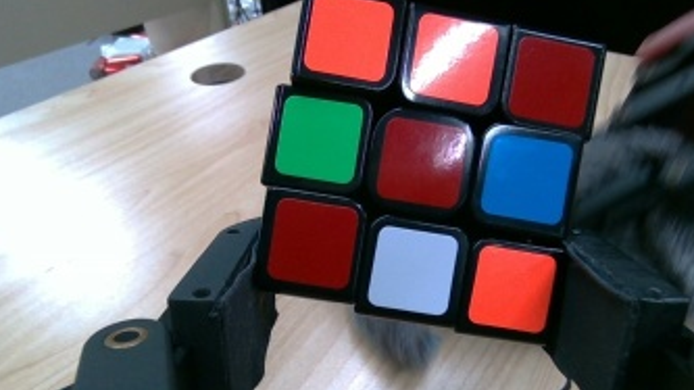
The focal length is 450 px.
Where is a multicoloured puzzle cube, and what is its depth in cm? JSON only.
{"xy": [434, 107], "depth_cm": 8.0}
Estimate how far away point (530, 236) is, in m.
0.08
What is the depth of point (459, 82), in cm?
7.9
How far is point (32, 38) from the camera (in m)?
1.31
